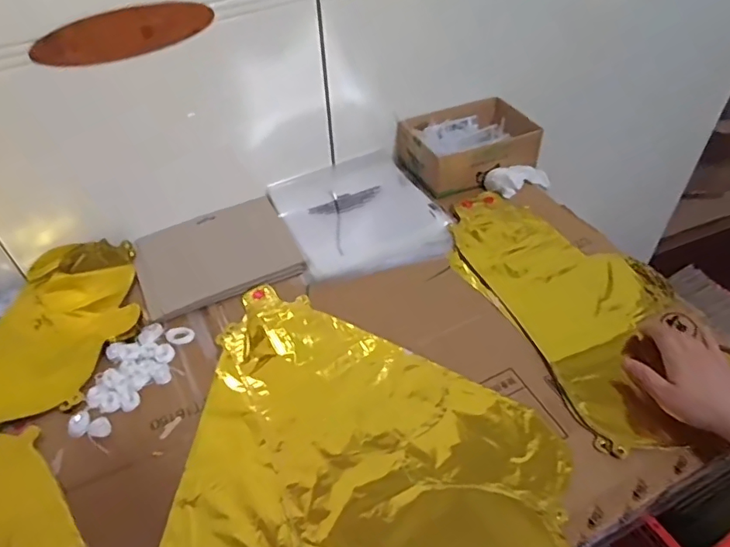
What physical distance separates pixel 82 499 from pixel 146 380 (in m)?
0.13

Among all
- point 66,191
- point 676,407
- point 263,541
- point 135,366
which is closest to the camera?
point 263,541

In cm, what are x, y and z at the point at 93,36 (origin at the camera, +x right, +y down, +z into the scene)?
(-29.7, -26.0, 57.0)

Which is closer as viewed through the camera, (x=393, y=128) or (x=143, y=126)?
(x=143, y=126)

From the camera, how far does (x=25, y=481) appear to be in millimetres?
498

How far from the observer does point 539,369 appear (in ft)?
1.92

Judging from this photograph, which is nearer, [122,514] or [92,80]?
[122,514]

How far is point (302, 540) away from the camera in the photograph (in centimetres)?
46.0

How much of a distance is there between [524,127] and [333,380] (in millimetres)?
511

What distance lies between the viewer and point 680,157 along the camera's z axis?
4.782 ft

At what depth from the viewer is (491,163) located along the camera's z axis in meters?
0.80

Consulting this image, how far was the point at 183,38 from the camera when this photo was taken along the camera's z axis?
1.995 ft

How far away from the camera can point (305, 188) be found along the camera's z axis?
823 millimetres

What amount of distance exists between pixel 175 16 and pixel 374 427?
503mm

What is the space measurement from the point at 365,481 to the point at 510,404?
17.2cm

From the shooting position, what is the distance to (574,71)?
1330mm

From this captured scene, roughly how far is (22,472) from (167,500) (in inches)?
5.90

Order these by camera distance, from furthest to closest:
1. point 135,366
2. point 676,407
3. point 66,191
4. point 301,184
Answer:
point 301,184
point 66,191
point 135,366
point 676,407

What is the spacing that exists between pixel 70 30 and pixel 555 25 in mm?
1064

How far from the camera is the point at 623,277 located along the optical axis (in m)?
0.68

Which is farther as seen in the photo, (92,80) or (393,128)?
(393,128)

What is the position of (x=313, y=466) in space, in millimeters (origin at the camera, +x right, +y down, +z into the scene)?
(-50, 187, 507)

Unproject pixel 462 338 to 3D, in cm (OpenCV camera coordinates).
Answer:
(11.9, 8.0, 64.0)
